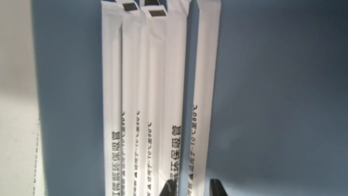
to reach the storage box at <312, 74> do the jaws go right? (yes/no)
Yes.
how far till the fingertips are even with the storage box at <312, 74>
About 24 millimetres along the axis.
